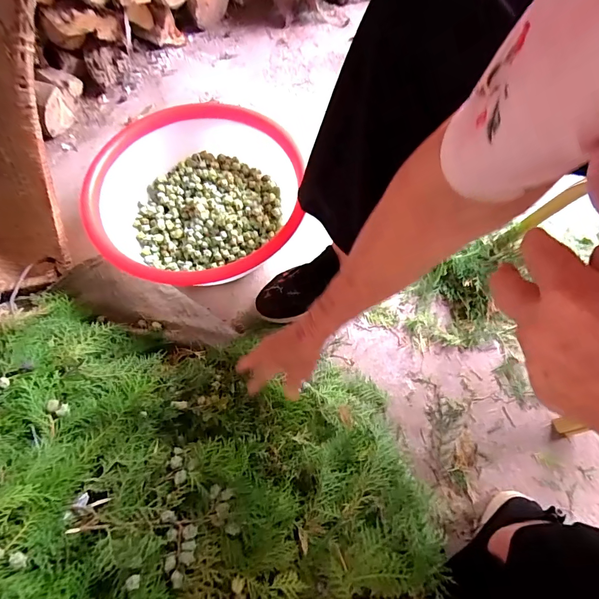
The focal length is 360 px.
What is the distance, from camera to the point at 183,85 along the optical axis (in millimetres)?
810

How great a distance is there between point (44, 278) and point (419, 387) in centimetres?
62.5

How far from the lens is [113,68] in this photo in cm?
78.0

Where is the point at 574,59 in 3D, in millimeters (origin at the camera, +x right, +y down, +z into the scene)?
(129, -113, 171)

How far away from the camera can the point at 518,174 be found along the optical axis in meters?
0.23

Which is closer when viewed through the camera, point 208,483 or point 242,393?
point 208,483

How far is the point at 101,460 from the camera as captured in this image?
405mm

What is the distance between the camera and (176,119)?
25.69 inches

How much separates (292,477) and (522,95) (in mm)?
466

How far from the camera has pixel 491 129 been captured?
0.22m

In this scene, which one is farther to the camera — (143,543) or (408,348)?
(408,348)

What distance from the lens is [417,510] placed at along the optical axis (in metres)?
0.48

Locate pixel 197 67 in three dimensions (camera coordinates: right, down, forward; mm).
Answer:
(-237, -537, 844)

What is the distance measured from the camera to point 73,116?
76.2 centimetres

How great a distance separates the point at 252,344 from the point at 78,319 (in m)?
0.27

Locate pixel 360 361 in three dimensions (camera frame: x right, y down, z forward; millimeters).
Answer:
(98, 101, 589)

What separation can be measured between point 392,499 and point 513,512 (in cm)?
14.5

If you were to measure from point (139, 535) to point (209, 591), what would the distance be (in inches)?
3.65

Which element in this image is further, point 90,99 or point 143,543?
point 90,99

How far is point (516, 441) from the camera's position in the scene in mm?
545

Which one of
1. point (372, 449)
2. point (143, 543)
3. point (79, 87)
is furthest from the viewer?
point (79, 87)

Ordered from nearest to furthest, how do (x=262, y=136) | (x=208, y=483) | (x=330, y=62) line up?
(x=208, y=483) < (x=262, y=136) < (x=330, y=62)

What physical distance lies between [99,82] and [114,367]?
645 mm
